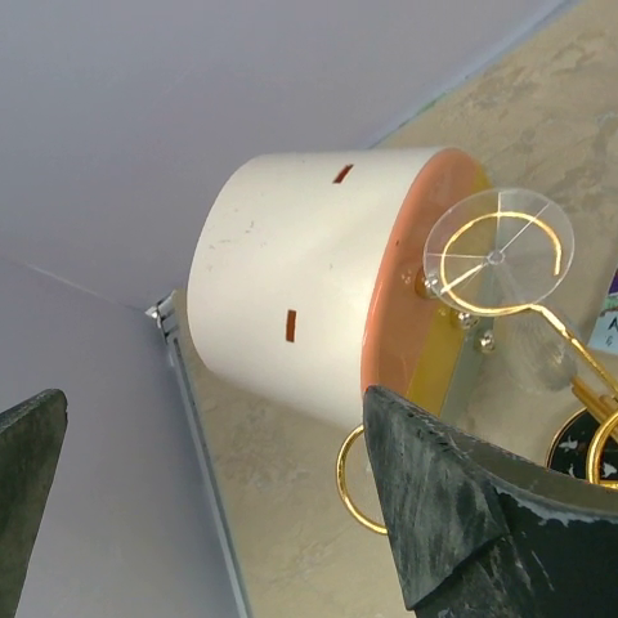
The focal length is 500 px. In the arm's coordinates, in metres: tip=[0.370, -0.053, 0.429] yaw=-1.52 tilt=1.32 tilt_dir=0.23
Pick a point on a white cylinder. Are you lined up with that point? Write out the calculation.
White cylinder: at (309, 251)
Spot straight below the gripper: (357, 447)
Gap right in the image ≈ -0.037 m
Gap up in the image ≈ 0.138 m
Image right, in the arm's axes = (cos(yaw), sin(yaw)) = (cos(-1.52), sin(-1.52)) = (0.051, -0.999)
Image up, in the arm's axes = (-sin(yaw), cos(yaw)) = (0.999, 0.051)
Move = gap right · image right + gap up · image up = -0.037 · (0.051, -0.999) + 0.138 · (0.999, 0.051) = (0.136, 0.044) m
Goal = tip + move = (0.370, -0.053) + (0.136, 0.044) = (0.506, -0.009) m
Distance to move = √(0.136² + 0.044²) = 0.143 m
Lined up (within 0.02 m)? 0.143 ≥ 0.02, so no
